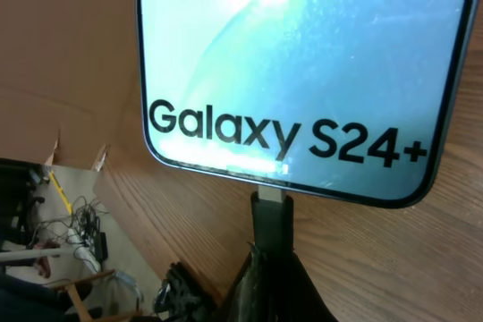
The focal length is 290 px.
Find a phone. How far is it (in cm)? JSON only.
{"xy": [300, 88], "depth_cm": 6.5}
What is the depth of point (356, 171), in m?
0.07
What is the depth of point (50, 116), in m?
0.59
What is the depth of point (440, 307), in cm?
30.2
